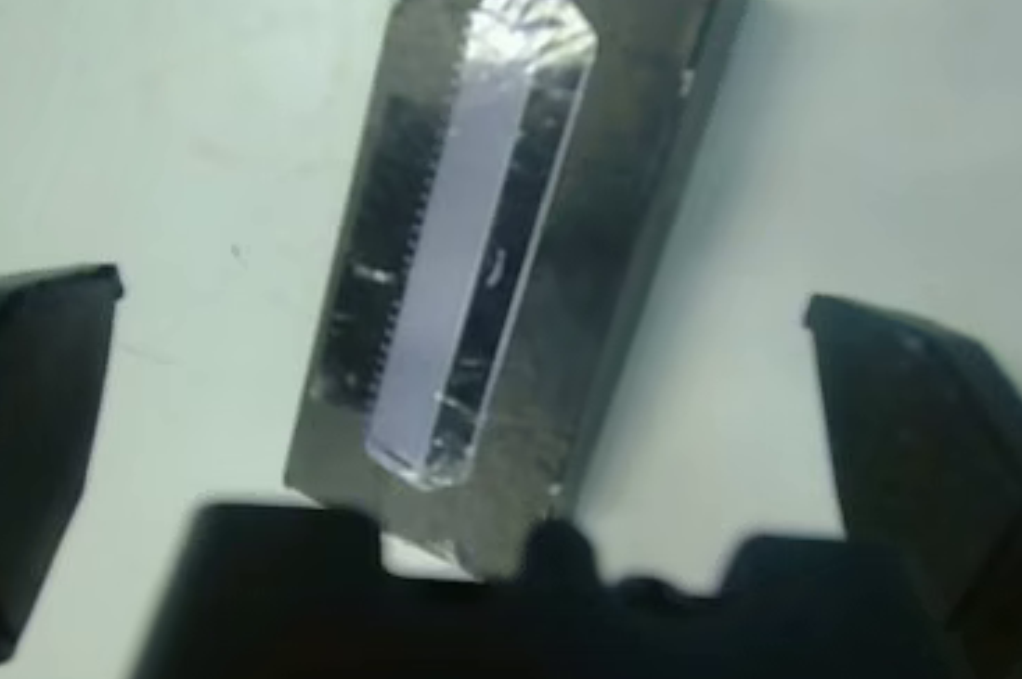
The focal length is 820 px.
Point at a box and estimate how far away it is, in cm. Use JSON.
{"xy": [552, 45], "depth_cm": 14.4}
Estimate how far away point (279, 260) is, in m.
0.198
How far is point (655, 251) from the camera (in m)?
0.158
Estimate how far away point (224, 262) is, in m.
0.203
